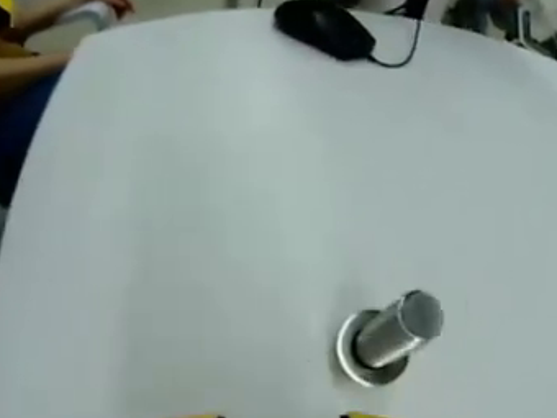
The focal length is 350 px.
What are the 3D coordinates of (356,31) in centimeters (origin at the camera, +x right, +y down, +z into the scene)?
(7.5, -17.4, 30.1)

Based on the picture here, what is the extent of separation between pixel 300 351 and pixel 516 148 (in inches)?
10.42

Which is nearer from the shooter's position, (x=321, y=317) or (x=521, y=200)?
(x=321, y=317)

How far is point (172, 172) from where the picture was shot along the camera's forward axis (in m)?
0.219

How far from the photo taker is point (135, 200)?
20.6cm

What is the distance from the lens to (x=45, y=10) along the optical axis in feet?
2.120

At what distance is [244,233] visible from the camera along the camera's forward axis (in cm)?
19.6

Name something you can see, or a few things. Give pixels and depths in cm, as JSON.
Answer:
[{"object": "bolt", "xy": [392, 325], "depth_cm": 11.0}]

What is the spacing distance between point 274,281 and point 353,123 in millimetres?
139

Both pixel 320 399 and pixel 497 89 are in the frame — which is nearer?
pixel 320 399

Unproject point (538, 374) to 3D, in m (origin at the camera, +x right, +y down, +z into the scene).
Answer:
(0.163, 0.093, 0.152)

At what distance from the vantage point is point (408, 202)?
8.45 inches

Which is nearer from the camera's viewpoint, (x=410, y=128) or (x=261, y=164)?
(x=261, y=164)

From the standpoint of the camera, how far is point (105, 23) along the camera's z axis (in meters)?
0.728

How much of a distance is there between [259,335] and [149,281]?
67 millimetres

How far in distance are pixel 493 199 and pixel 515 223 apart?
24mm

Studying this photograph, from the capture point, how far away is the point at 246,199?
0.209 meters

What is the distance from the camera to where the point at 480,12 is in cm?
155.9
